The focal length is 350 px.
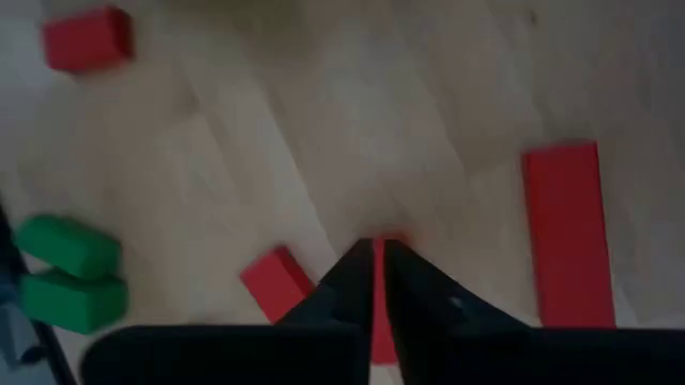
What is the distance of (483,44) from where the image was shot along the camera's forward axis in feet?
0.577

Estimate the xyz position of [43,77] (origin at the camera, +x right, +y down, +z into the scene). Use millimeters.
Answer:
(-220, -85, 251)

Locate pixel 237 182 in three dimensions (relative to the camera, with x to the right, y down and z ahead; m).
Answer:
(-0.067, -0.007, 0.217)

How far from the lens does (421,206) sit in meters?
0.190

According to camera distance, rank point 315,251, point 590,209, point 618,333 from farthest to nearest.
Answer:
point 315,251, point 590,209, point 618,333

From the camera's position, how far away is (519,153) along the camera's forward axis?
0.575 ft

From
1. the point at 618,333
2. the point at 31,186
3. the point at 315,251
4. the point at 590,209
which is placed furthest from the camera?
the point at 31,186

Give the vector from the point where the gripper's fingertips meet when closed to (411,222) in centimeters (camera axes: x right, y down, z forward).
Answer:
(2.6, -0.2, 8.3)

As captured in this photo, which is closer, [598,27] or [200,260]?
[598,27]

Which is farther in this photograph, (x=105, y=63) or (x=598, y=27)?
(x=105, y=63)

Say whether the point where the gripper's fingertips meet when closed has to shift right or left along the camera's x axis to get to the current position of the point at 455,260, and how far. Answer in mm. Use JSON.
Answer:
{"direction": "right", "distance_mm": 49}

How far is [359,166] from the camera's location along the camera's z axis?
0.197 metres

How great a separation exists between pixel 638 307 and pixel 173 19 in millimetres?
307

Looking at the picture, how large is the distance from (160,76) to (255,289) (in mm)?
151

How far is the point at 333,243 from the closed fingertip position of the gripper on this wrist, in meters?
0.097

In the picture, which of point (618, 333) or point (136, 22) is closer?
point (618, 333)

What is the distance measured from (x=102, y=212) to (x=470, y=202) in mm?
248

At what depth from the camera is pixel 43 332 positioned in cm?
27.0

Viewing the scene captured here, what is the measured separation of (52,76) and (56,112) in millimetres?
26

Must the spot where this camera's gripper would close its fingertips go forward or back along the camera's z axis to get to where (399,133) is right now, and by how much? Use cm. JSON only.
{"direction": "forward", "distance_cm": 8.1}

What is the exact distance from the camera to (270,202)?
21.3 centimetres

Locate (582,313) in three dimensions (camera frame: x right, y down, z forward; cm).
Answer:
(11.0, 5.6, 15.9)

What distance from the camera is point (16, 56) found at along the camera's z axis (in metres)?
0.256

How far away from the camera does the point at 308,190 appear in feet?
0.674

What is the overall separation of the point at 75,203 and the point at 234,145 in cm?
14.0

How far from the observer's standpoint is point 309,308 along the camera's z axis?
0.210 feet

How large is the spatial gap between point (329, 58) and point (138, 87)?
0.134 m
